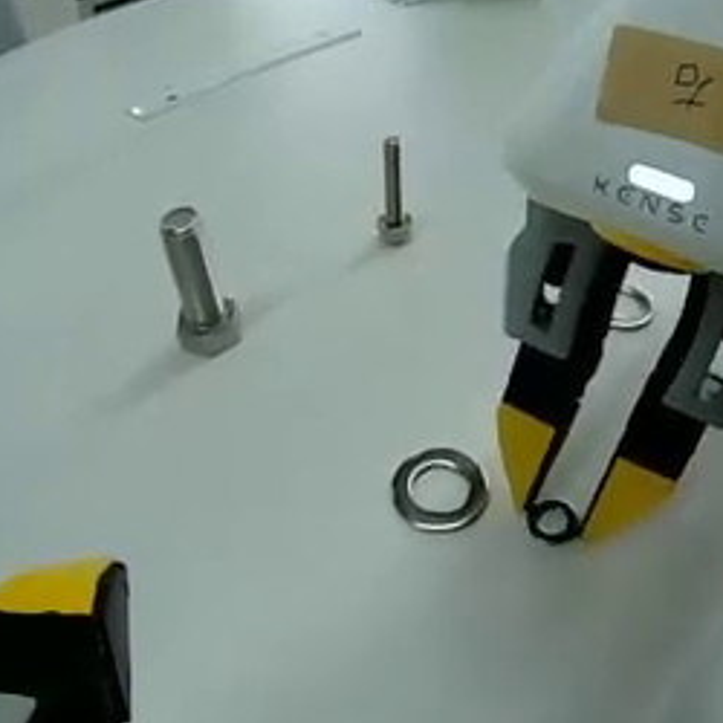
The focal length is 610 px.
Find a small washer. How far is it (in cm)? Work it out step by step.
Pixel: (432, 522)
Edge pixels: (391, 490), (487, 490)
Size in pixels = 487 - 391 = 96 px
Actual size ~ 3.6 cm
Depth = focal length * actual size / size in pixels = 610 * 3.6 / 96 = 22.9 cm
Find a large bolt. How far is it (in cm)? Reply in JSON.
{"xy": [206, 319], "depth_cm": 27.0}
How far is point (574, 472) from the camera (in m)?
0.227
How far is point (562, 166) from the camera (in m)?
0.090
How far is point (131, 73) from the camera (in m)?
0.611
